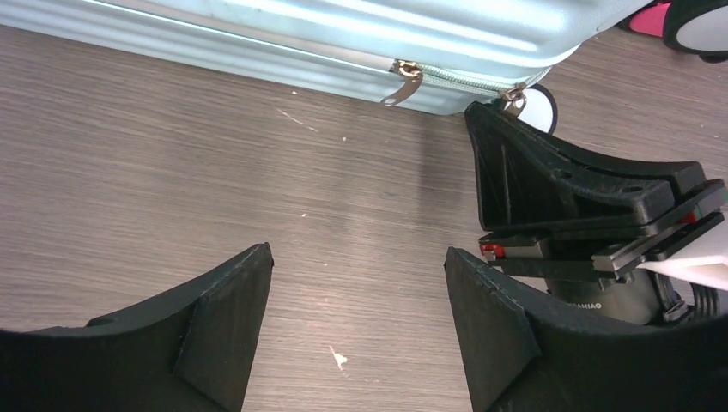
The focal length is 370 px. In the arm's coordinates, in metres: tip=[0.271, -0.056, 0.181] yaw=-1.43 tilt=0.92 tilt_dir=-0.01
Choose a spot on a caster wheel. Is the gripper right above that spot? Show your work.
Caster wheel: at (696, 27)
Where the gripper would land: (319, 235)
Error right in the image: about 0.144 m
Error up in the image: about 0.096 m
Image right, in the arm's axes = (cos(yaw), sin(yaw)) = (cos(-1.43), sin(-1.43)) = (0.140, -0.990)
Image up, in the arm's axes = (-sin(yaw), cos(yaw)) = (0.990, 0.140)
Move = error right * image right + error up * image up = 0.144 * (0.140, -0.990) + 0.096 * (0.990, 0.140) = (0.115, -0.129) m
New position = tip + move = (0.271, -0.056) + (0.115, -0.129) = (0.386, -0.185) m
Length of the move = sqrt(0.115^2 + (-0.129)^2) = 0.173 m
Lined up (within 0.02 m)? 0.173 >= 0.02, so no
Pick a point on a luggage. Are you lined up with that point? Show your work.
Luggage: at (426, 55)
Where the gripper would land: (319, 235)
Error right in the image: about 0.040 m
Error up in the image: about 0.095 m
Image right, in the arm's axes = (cos(yaw), sin(yaw)) = (cos(-1.43), sin(-1.43)) = (0.140, -0.990)
Image up, in the arm's axes = (-sin(yaw), cos(yaw)) = (0.990, 0.140)
Move = error right * image right + error up * image up = 0.040 * (0.140, -0.990) + 0.095 * (0.990, 0.140) = (0.100, -0.026) m
New position = tip + move = (0.271, -0.056) + (0.100, -0.026) = (0.371, -0.082) m
Length of the move = sqrt(0.100^2 + (-0.026)^2) = 0.103 m
Lined up (within 0.02 m)? 0.103 >= 0.02, so no
